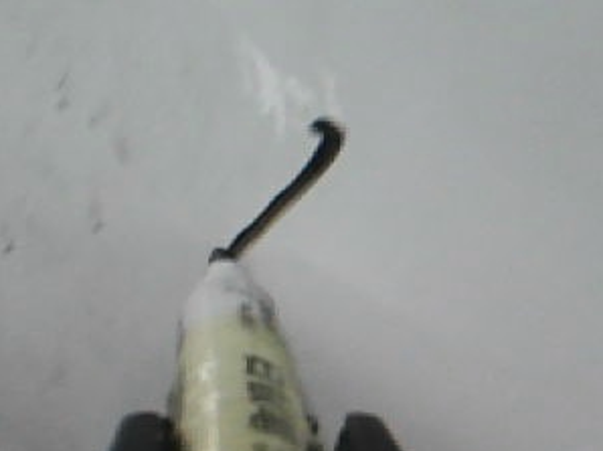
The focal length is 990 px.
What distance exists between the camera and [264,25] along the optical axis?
174 millimetres

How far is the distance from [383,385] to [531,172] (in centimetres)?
4.0

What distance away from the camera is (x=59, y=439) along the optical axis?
185mm

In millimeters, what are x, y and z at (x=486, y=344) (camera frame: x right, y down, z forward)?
(28, 18, 150)

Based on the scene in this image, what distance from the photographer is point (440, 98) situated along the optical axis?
15.7 centimetres

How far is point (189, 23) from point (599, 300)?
0.287 ft

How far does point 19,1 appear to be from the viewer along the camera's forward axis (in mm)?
201

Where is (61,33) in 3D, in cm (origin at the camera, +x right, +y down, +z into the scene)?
(-4.7, -3.8, 19.5)

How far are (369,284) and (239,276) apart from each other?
0.022 m

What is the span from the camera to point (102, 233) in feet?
0.609

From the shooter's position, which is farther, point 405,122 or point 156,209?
point 156,209

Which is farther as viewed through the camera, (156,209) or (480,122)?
(156,209)

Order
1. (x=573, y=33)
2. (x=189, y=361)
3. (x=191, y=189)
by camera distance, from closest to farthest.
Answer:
1. (x=189, y=361)
2. (x=573, y=33)
3. (x=191, y=189)

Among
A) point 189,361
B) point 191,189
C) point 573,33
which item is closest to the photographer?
point 189,361

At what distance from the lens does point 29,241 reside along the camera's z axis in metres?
0.193

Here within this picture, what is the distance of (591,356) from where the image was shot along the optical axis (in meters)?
0.143

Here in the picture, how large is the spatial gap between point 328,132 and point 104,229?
4.9cm

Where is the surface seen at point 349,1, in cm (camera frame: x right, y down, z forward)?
(0.8, -3.8, 16.6)

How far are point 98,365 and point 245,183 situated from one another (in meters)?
0.045

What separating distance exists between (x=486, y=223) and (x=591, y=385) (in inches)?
1.10

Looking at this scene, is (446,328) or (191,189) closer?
(446,328)

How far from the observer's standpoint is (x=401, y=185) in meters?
0.159

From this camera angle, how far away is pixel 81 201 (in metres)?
0.189
